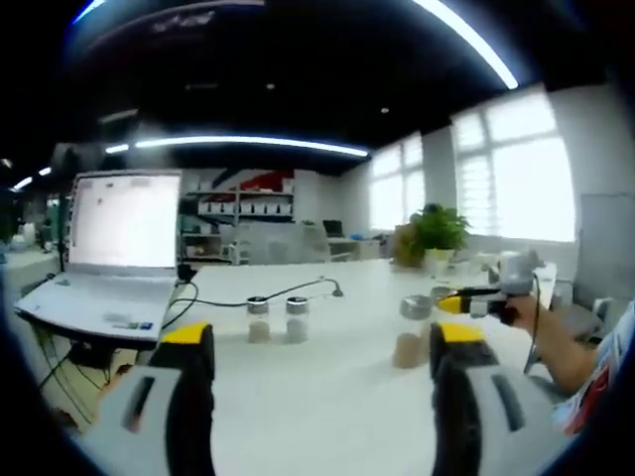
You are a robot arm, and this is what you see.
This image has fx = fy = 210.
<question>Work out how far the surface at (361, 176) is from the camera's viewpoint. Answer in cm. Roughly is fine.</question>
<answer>Around 485cm</answer>
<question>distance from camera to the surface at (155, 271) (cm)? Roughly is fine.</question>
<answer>Around 33cm</answer>
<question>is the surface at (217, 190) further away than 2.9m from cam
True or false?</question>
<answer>True</answer>
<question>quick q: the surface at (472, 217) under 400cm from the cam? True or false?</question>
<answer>True</answer>
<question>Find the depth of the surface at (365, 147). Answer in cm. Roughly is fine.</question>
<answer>Around 434cm</answer>
